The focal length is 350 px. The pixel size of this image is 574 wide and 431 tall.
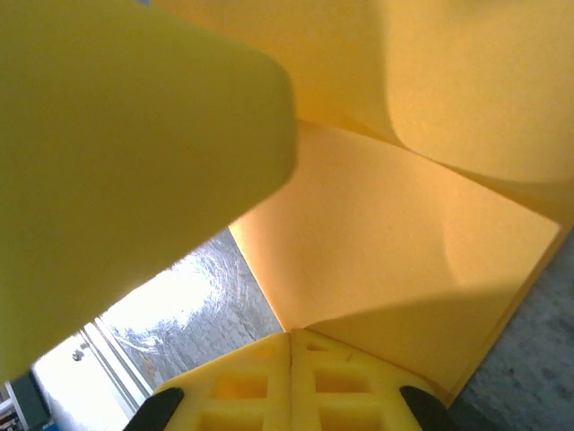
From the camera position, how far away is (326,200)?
7.4cm

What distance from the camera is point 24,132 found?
0.96 inches

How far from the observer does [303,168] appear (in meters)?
0.08

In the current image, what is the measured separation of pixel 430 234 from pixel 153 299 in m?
0.13

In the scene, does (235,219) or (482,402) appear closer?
(235,219)

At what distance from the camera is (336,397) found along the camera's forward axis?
0.06 metres

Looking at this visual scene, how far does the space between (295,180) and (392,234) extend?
2.5cm

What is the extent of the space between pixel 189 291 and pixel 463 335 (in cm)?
9.6

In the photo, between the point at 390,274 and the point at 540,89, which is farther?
the point at 390,274

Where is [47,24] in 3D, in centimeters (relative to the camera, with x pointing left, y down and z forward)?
(1.7, -1.3, 2.4)

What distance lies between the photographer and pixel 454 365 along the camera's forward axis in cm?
6.4

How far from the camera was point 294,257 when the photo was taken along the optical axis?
8.5 centimetres

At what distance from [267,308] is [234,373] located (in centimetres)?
3.0

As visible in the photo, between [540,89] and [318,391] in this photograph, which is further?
[318,391]

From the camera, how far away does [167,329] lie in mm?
154

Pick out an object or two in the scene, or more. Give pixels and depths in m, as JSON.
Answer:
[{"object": "paper", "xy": [377, 233], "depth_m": 0.067}]

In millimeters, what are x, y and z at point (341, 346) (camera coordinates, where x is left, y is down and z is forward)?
(-12, 30, 80)

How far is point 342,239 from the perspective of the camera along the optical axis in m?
0.07
